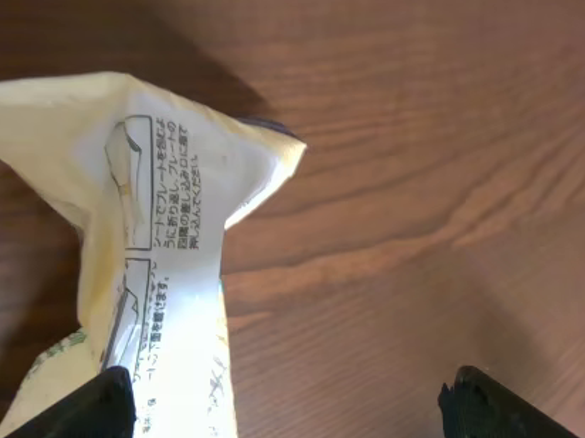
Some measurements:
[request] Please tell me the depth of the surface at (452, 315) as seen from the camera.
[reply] Around 29.6cm.
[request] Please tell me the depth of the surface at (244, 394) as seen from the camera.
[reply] Around 21.5cm.
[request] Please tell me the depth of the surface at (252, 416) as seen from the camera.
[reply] Around 21.8cm.
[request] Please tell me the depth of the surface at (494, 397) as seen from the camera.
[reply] Around 7.5cm.
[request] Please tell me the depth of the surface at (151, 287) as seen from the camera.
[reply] Around 11.6cm.
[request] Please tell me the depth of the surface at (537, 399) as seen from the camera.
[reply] Around 35.1cm.
